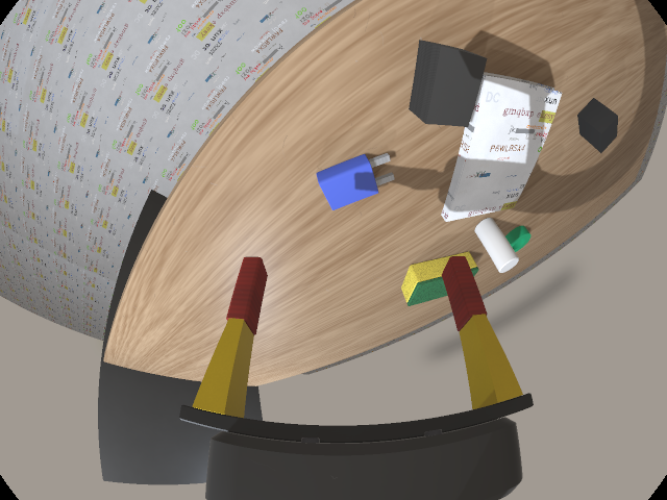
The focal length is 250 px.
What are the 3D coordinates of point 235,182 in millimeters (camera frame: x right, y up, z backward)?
(-84, 57, -196)

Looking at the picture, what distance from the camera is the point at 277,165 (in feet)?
0.634

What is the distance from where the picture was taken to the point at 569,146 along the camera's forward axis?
0.716 ft

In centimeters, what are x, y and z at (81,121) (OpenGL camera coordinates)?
(-119.5, 61.1, -63.5)

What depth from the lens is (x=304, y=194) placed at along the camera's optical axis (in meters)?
0.224

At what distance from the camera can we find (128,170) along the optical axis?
3.092ft

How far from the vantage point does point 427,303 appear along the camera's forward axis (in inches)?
20.85

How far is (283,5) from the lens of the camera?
23.38 inches

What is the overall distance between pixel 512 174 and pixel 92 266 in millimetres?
2451

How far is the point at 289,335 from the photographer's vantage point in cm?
51.0

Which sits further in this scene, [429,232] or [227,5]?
[227,5]

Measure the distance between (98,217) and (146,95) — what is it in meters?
0.897

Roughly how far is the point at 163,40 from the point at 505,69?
1116mm

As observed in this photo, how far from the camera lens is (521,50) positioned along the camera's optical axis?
4.88 inches

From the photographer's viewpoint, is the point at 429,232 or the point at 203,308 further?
the point at 203,308

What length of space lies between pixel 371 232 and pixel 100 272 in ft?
7.538

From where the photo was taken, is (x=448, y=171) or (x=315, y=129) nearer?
(x=315, y=129)
